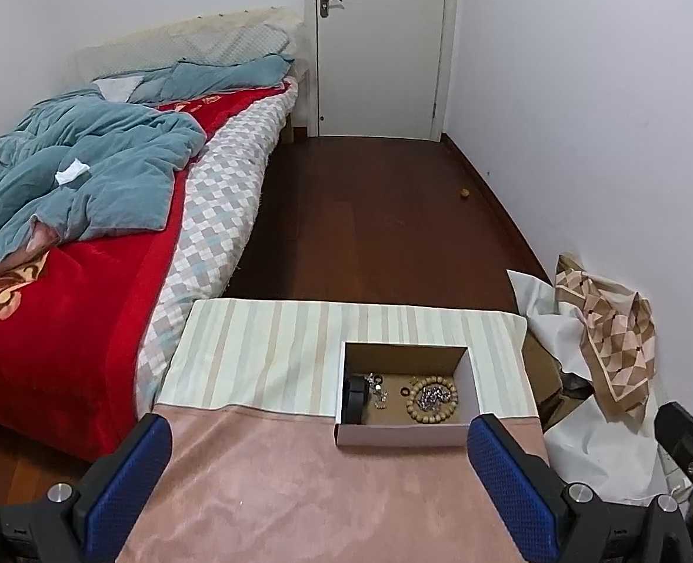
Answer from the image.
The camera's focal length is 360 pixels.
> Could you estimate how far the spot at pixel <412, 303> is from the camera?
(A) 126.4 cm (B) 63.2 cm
(A)
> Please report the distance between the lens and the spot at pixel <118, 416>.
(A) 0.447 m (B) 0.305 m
(A)
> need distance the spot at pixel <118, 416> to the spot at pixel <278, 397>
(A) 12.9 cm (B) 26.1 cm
(B)
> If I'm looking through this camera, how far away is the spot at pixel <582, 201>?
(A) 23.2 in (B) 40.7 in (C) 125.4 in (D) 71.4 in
(B)
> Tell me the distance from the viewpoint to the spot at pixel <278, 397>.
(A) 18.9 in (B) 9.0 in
(A)
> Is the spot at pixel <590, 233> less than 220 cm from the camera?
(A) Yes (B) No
(A)
